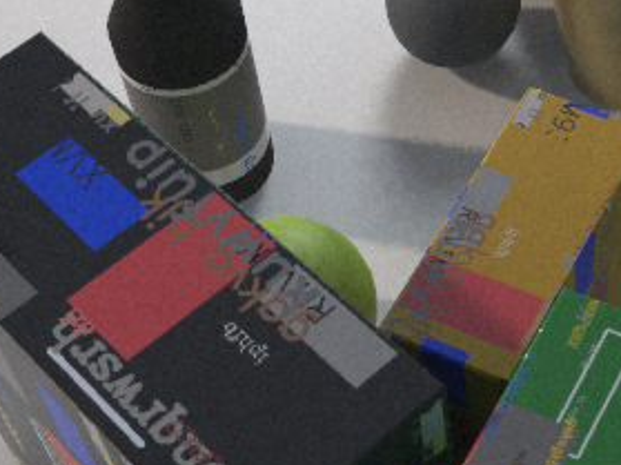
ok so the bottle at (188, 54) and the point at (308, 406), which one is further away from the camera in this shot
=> the bottle at (188, 54)
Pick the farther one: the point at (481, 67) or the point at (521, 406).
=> the point at (481, 67)
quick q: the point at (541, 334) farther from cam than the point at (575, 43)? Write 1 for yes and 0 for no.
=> 0
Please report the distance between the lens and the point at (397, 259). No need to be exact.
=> 63cm
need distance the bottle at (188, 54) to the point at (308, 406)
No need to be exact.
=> 26cm
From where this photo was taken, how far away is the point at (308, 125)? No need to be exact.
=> 67cm
